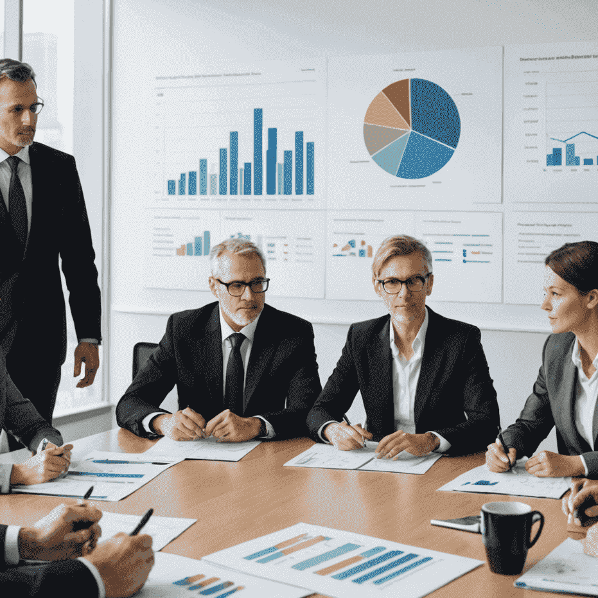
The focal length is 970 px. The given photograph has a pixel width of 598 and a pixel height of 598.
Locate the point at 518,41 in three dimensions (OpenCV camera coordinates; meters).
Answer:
(1.16, -1.36, 5.10)

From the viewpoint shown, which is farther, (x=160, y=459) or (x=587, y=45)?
(x=587, y=45)

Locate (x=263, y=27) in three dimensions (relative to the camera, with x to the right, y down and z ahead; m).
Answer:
(-0.22, -1.63, 5.74)

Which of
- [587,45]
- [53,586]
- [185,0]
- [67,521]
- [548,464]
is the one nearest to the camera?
[53,586]

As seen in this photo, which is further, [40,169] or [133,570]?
[40,169]

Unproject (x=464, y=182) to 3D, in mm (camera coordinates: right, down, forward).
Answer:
(898, -631, 5261)

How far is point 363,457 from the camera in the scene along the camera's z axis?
2.68m

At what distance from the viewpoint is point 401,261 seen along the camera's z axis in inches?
126

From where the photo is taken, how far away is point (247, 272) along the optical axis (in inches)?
129

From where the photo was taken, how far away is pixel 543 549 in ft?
6.22

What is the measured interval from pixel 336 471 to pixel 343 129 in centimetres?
334

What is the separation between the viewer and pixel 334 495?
7.50 feet

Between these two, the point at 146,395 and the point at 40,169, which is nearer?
the point at 146,395

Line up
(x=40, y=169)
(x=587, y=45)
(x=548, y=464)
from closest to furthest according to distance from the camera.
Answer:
(x=548, y=464)
(x=40, y=169)
(x=587, y=45)

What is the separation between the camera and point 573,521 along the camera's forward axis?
6.66ft

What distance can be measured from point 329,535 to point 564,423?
1.18 m

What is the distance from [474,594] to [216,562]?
1.51 ft

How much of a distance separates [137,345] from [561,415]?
166 cm

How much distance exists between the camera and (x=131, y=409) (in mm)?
3079

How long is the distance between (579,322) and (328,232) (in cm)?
288

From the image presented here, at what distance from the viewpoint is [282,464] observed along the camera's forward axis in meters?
2.62

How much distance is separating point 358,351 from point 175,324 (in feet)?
2.12

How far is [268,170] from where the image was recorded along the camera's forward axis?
5781 millimetres
